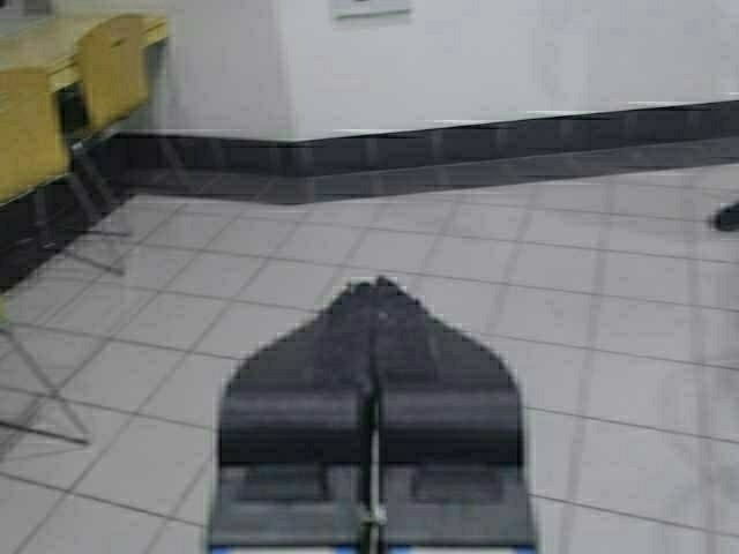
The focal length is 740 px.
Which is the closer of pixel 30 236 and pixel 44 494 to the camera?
pixel 44 494

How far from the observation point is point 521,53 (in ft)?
9.49

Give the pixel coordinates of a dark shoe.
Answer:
(728, 215)

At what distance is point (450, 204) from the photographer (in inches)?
110.36

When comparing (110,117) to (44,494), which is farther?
(110,117)

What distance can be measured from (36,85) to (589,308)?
1732mm

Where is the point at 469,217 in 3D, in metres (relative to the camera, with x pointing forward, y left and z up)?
(2.715, -0.242, 0.159)

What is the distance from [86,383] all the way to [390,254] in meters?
1.02

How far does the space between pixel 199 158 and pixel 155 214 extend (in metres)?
0.38

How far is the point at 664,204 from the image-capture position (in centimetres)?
270.9

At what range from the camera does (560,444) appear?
5.656ft

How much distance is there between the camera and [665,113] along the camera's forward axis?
308.9cm

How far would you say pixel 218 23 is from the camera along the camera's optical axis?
9.248ft

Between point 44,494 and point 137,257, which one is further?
point 137,257

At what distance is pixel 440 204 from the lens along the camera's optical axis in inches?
110.61

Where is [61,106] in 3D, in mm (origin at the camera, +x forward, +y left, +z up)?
(2768, 1271, 578)

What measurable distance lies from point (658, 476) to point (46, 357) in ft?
5.62

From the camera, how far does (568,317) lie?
214.4 cm
